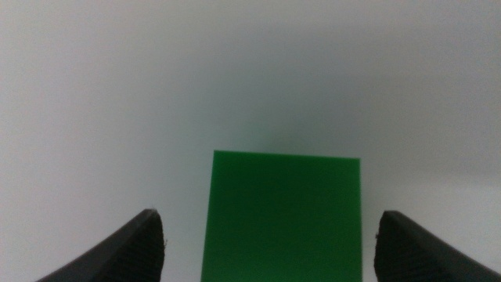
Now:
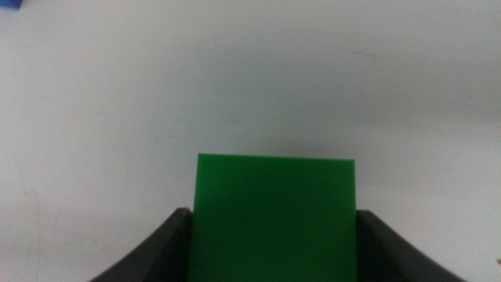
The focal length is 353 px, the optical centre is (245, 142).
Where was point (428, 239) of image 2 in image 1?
out of view
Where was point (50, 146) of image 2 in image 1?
out of view
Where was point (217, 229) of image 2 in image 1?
moved
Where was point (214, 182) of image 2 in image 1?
moved
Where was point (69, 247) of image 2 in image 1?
out of view
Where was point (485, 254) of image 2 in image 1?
out of view
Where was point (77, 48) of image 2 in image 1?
out of view
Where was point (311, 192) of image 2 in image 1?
moved
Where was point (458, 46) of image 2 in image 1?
out of view
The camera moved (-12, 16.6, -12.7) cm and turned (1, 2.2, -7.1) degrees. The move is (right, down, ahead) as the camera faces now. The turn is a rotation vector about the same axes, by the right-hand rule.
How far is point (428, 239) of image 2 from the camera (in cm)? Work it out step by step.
Match in image 1: out of view, so can't triangulate
Estimated depth ≈ 22.1 cm
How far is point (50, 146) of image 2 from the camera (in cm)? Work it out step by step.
Match in image 1: out of view, so can't triangulate
Estimated depth ≈ 23.1 cm
